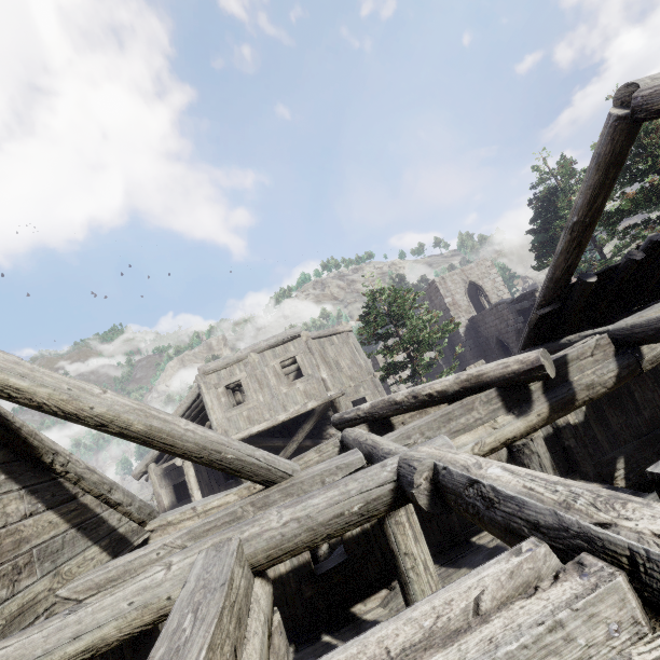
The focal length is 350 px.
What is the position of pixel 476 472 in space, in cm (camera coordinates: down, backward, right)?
(93, -222, 95)

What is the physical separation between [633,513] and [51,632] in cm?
411

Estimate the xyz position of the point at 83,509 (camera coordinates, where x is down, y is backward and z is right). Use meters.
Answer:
(2.69, -5.13, -3.68)

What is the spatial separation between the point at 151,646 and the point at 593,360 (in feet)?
28.9

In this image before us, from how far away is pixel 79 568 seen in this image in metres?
4.60

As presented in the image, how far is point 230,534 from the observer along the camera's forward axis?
3.15 m

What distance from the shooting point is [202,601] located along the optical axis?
2.16 m

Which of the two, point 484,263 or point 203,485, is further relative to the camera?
point 484,263

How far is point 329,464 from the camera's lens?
15.9 feet

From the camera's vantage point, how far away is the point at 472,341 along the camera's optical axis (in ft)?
98.4

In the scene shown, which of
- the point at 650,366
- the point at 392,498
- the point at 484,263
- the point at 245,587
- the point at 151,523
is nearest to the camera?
the point at 245,587

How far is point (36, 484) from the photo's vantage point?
4504 millimetres

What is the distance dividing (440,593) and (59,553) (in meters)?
5.30

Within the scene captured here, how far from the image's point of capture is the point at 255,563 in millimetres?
3023

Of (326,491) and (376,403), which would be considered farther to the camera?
(376,403)

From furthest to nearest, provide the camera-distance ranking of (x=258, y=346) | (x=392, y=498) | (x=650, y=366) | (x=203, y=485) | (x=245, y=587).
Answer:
(x=203, y=485) → (x=258, y=346) → (x=650, y=366) → (x=392, y=498) → (x=245, y=587)

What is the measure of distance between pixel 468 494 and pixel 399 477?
1.03 metres

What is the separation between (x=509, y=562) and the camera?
51.9 inches

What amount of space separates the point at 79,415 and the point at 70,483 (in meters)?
2.10

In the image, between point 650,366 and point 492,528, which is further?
point 650,366

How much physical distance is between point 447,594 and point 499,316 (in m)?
27.7

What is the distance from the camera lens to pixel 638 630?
1.00 meters

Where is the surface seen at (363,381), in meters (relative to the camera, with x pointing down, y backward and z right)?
(2.43, -16.10, 1.59)
